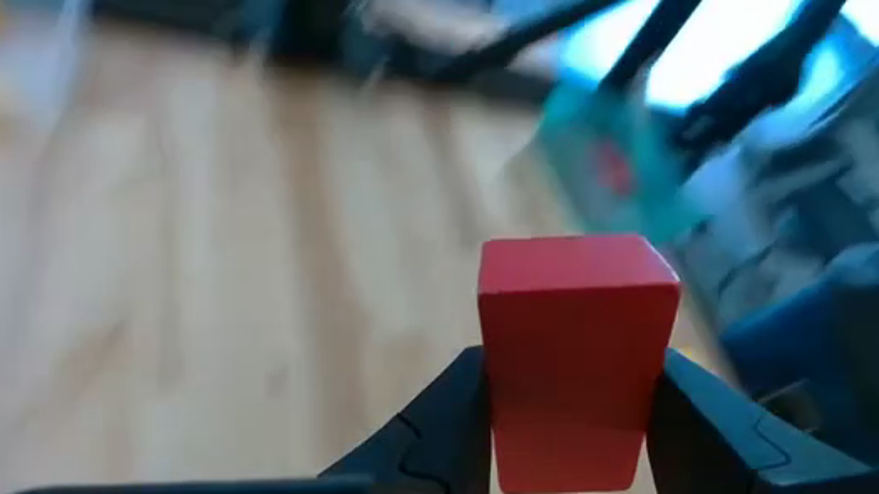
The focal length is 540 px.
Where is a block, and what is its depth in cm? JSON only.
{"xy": [576, 292], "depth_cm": 7.9}
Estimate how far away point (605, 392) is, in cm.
9.1
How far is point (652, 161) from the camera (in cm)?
63.4
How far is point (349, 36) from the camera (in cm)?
53.1
